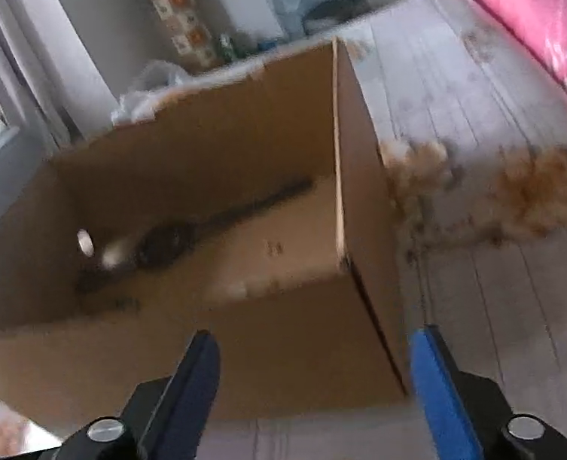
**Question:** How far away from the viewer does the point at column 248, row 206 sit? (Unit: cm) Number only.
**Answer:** 39.0

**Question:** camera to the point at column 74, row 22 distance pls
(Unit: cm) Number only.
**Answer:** 162.1

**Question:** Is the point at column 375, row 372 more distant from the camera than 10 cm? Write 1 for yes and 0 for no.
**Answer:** 1

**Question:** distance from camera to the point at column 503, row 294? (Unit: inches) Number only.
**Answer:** 9.2

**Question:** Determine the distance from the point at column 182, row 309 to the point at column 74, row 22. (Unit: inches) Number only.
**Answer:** 74.3

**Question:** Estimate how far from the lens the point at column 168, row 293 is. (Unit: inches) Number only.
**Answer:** 14.2

